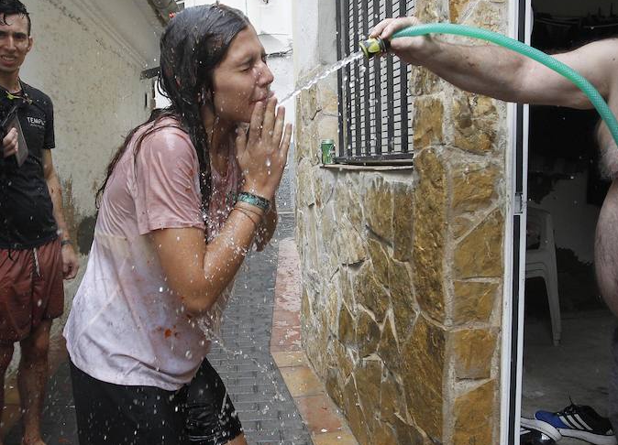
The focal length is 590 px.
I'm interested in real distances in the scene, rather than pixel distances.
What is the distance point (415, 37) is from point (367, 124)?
169cm

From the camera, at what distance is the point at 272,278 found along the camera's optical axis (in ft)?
24.4

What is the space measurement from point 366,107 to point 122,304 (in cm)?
213

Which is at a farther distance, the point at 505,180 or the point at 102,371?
the point at 505,180

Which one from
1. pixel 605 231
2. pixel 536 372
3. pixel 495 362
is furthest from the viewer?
pixel 536 372

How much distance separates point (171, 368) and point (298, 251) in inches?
127

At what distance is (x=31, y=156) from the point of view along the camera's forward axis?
3.09 meters

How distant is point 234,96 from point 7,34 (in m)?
1.84

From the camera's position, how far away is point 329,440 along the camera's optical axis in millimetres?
3341

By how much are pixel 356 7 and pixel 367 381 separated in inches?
85.8

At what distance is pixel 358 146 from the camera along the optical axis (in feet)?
11.8

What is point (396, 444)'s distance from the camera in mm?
2666

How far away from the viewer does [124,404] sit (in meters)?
1.69

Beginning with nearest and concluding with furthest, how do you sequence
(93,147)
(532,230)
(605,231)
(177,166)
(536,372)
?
(177,166) → (605,231) → (536,372) → (532,230) → (93,147)

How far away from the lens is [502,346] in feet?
6.90

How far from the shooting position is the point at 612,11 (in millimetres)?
4685

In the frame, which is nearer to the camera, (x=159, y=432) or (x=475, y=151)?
(x=159, y=432)

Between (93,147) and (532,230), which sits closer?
(532,230)

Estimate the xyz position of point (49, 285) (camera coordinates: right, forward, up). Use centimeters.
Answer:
(-134, 313, -32)

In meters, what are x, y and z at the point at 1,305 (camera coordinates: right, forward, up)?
(-1.47, 2.91, -0.40)

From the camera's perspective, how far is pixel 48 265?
312 centimetres

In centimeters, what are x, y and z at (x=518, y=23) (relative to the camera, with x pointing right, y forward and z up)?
(71, 197, 67)

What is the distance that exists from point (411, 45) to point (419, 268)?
2.96 ft
